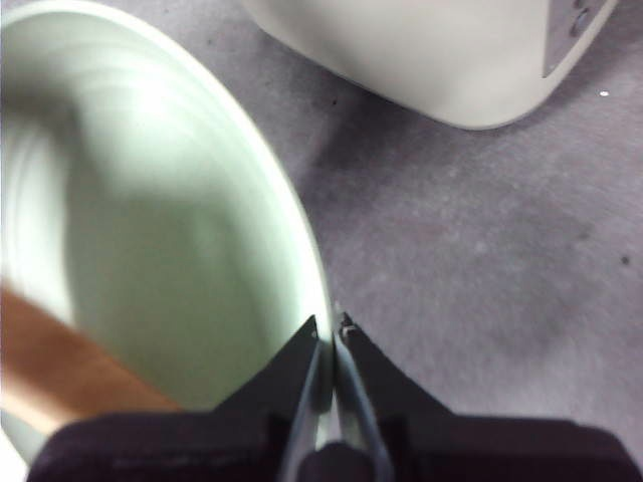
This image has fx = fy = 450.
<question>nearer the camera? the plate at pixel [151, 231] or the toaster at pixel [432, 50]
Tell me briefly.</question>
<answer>The plate, by the look of it.</answer>
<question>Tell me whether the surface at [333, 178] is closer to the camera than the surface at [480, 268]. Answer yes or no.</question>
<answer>No</answer>
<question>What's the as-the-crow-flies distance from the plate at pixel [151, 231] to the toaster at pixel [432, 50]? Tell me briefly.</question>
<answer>15.8 cm</answer>
